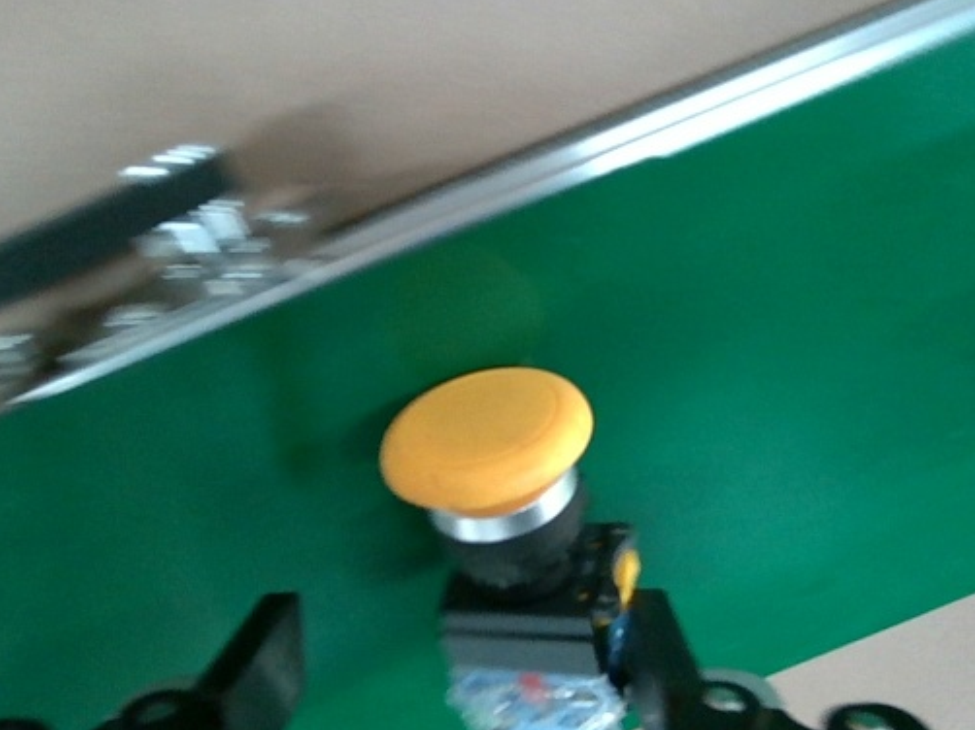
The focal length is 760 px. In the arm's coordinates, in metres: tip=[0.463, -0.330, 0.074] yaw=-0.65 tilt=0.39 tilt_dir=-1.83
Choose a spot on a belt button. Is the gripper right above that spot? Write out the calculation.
Belt button: at (486, 445)
Where the gripper would land: (467, 623)
Error right in the image: about 0.006 m
Error up in the image: about 0.048 m
Image right, in the arm's axes = (cos(yaw), sin(yaw)) = (cos(-0.65), sin(-0.65)) = (0.796, -0.605)
Image up, in the arm's axes = (-sin(yaw), cos(yaw)) = (0.605, 0.796)
Move = error right * image right + error up * image up = 0.006 * (0.796, -0.605) + 0.048 * (0.605, 0.796) = (0.034, 0.035) m
Goal = tip + move = (0.463, -0.330) + (0.034, 0.035) = (0.497, -0.295) m
Length of the move = sqrt(0.034^2 + 0.035^2) = 0.049 m
Lined up (within 0.02 m)? 0.049 >= 0.02, so no
